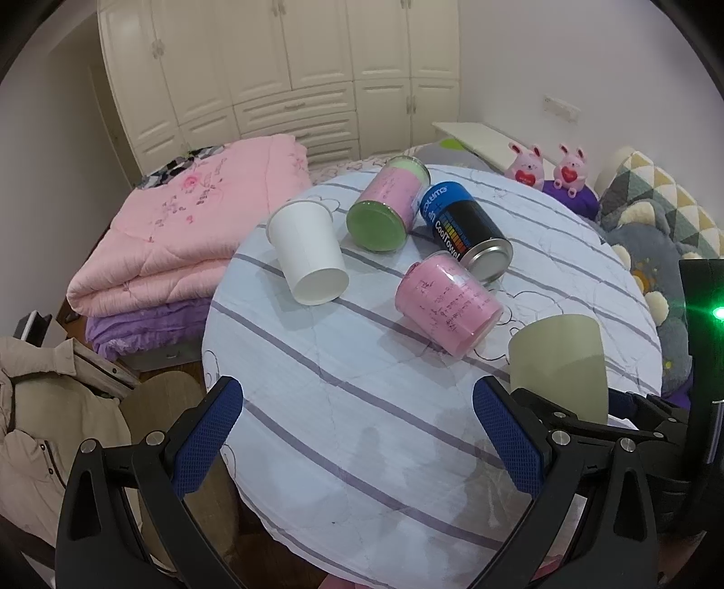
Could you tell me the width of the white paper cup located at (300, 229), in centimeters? Roughly 5.7 cm.
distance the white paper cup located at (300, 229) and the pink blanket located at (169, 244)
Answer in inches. Roughly 24.5 in.
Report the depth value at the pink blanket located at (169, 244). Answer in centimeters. Roughly 64.5 cm.
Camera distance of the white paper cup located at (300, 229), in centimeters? Roughly 24.6 cm.
